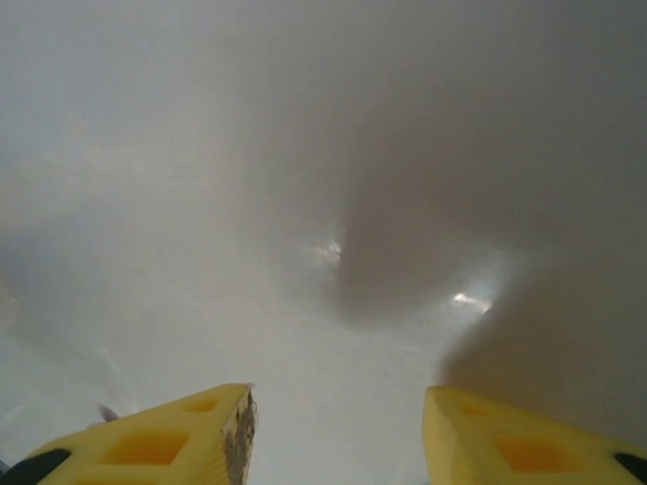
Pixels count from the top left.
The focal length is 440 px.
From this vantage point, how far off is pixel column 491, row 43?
60 millimetres
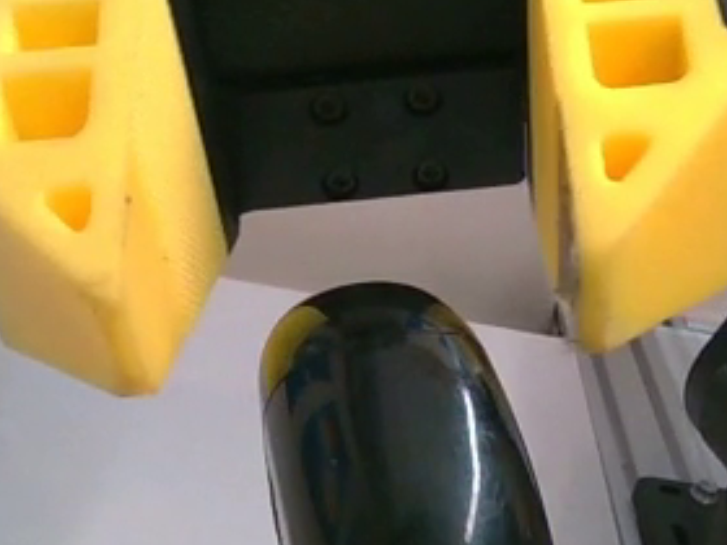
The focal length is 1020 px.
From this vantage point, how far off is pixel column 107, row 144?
112 millimetres
